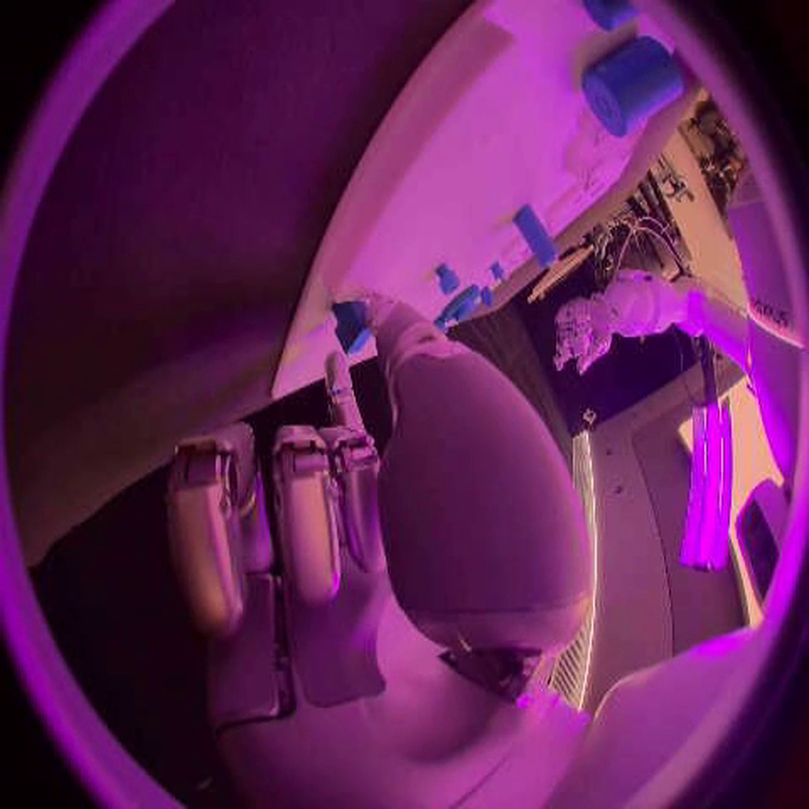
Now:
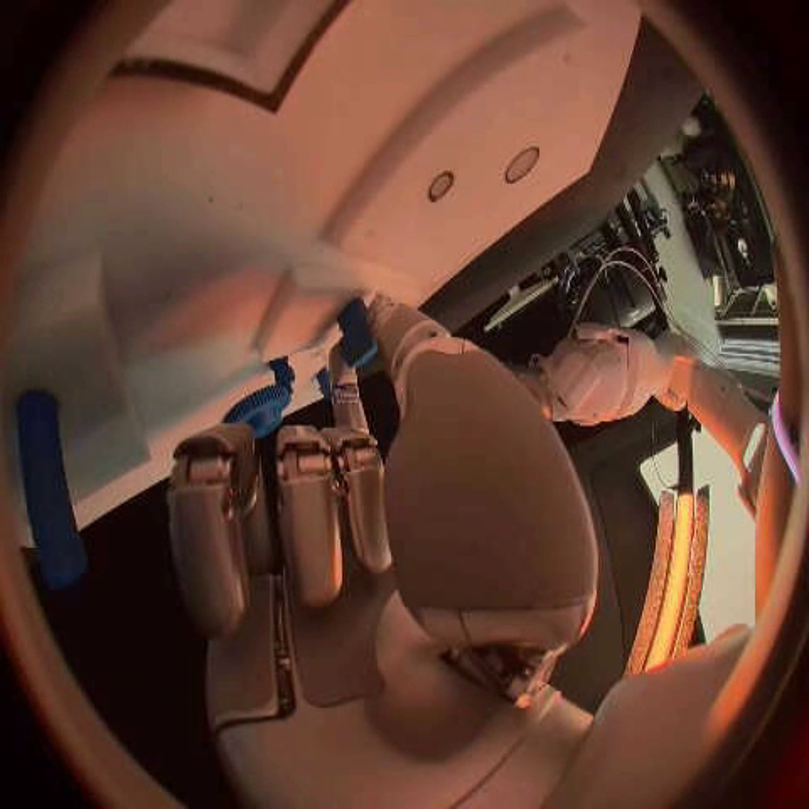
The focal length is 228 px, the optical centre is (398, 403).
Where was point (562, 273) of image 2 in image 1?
[596, 242]
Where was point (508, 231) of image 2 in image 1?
[581, 213]
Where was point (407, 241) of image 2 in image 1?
[559, 217]
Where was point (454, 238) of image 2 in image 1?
[567, 216]
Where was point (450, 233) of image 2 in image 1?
[567, 214]
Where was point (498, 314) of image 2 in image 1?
[539, 285]
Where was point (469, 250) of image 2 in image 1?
[566, 222]
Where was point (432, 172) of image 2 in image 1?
[577, 195]
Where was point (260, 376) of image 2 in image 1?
[482, 273]
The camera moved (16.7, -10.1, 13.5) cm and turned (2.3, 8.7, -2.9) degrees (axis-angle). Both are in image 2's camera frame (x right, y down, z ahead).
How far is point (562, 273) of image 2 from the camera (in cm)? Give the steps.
In image 1: (596, 242)
Lens distortion: too large to triangulate
Estimated depth: about 106.8 cm
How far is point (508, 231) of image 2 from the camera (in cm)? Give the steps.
In image 1: (581, 213)
Lens distortion: too large to triangulate
Estimated depth: about 16.1 cm
